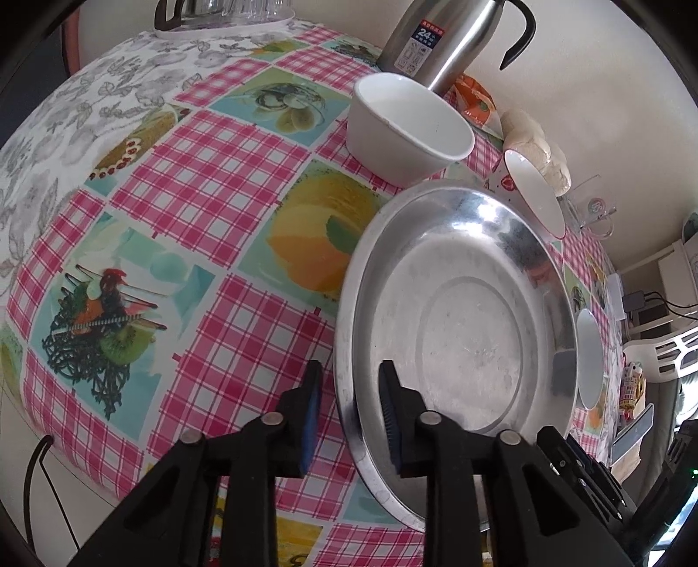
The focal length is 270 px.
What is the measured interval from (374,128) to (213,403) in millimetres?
210

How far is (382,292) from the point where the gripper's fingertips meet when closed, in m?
0.05

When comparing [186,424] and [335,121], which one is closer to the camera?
[186,424]

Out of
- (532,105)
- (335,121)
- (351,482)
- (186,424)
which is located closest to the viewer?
(186,424)

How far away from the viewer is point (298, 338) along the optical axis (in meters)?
0.16

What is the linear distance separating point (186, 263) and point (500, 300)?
22.9cm

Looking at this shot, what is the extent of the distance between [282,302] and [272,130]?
15.6 centimetres

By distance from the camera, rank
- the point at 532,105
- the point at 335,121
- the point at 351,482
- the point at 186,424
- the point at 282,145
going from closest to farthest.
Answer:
the point at 186,424 < the point at 351,482 < the point at 282,145 < the point at 335,121 < the point at 532,105

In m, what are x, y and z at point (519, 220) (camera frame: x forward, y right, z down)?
(0.180, 0.140, -0.065)

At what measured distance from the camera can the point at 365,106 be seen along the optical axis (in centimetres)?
15.5

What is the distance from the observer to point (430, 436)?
0.227 feet

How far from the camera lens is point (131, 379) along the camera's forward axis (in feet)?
0.37

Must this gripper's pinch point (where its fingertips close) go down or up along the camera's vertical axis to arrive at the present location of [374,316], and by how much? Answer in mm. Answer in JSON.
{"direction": "up", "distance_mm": 26}

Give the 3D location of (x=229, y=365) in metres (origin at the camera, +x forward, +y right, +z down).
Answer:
(0.139, -0.068, 0.037)

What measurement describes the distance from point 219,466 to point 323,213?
170 millimetres

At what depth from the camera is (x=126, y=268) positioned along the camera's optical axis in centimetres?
12.8

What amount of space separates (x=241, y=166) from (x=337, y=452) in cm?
21.1

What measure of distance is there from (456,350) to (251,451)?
0.464 feet

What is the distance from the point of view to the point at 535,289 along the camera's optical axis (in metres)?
0.20

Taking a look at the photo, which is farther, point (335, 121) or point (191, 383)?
point (335, 121)

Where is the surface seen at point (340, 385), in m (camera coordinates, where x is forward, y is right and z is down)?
(0.100, -0.003, 0.033)

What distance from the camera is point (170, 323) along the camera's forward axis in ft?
0.43

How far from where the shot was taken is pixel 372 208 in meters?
0.21

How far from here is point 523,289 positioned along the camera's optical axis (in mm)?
198

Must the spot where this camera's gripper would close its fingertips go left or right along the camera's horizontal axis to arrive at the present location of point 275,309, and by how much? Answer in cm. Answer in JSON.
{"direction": "left", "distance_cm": 4.4}

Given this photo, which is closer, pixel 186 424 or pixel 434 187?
pixel 186 424

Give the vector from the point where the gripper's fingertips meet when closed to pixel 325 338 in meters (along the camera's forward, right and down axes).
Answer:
(0.034, -0.014, -0.011)
